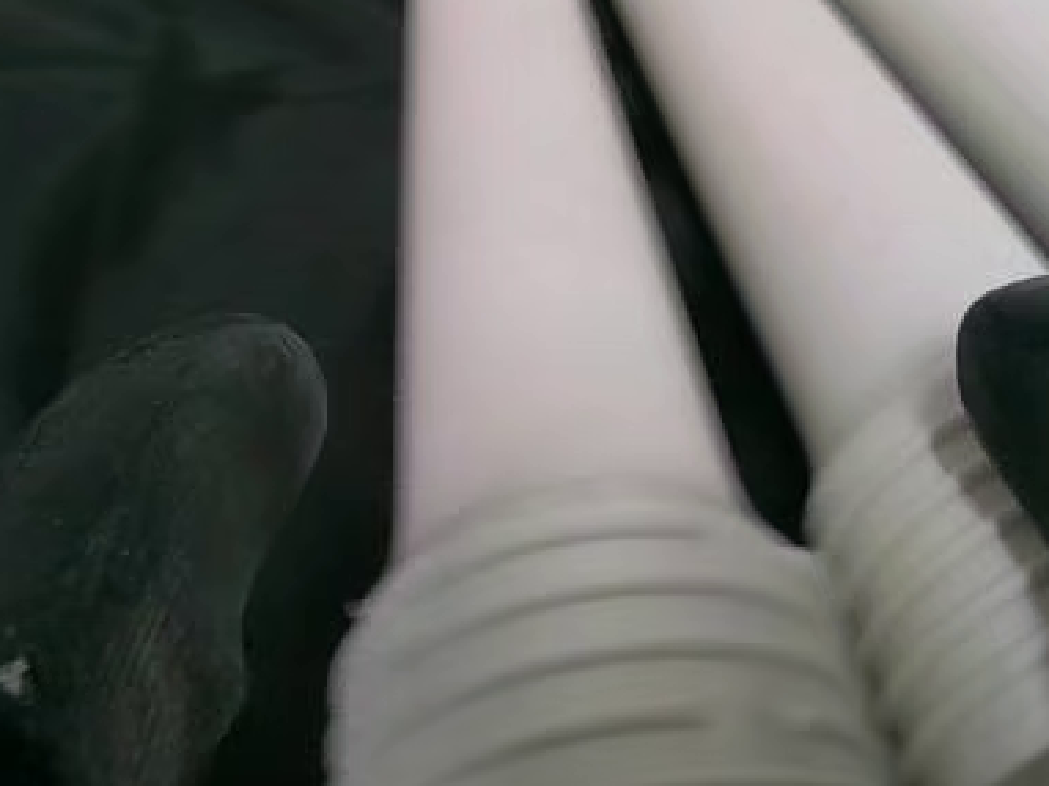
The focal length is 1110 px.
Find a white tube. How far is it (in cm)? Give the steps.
Pixel: (860, 234)
Edges: (744, 293), (990, 198)
Span in pixels = √((990 - 744)² + (293 - 198)²) = 264 px
Real span ≈ 3.2 cm
Distance from the camera = focal length · real span / span in pixels = 1110 · 3.2 / 264 = 13.5 cm
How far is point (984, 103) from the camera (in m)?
0.163
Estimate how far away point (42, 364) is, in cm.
17.1
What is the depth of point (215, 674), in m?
0.074
